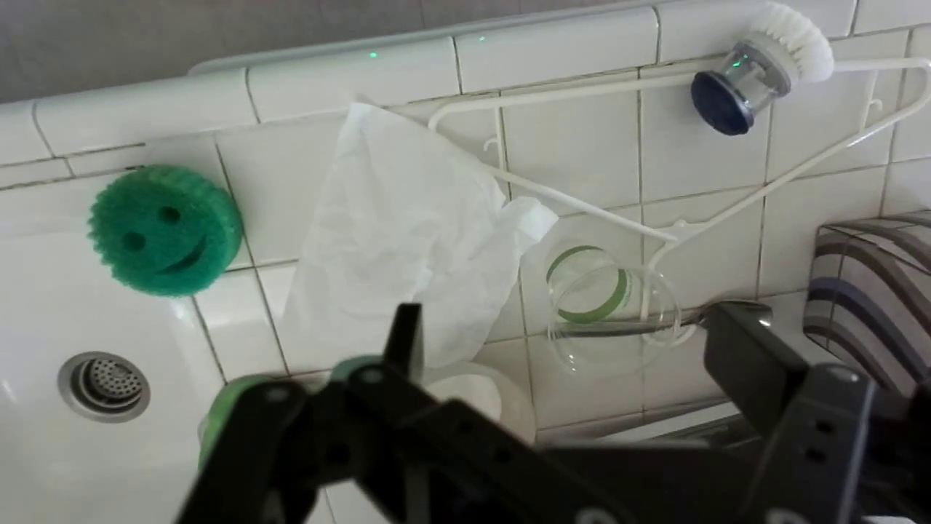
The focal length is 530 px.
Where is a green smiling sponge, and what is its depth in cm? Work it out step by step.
Location: (166, 231)
Opposite edges: (115, 278), (212, 181)
Apparent size = sqrt((212 - 115)^2 + (278 - 181)^2) = 137 px
Physical size ≈ 10.2 cm
Distance from the camera = focal length * physical size / apparent size = 530 * 10.2 / 137 = 39.5 cm
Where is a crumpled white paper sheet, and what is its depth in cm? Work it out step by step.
Location: (408, 239)
Opposite edges: (310, 226), (506, 301)
Apparent size = sqrt((506 - 310)^2 + (301 - 226)^2) = 210 px
Physical size ≈ 18.2 cm
Distance from the camera = focal length * physical size / apparent size = 530 * 18.2 / 210 = 45.9 cm
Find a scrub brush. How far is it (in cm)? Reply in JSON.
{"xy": [756, 73], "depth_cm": 38.4}
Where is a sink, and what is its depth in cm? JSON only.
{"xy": [43, 292], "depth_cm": 44.7}
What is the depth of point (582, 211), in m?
0.459
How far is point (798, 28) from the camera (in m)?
0.364
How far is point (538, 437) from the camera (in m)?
0.551
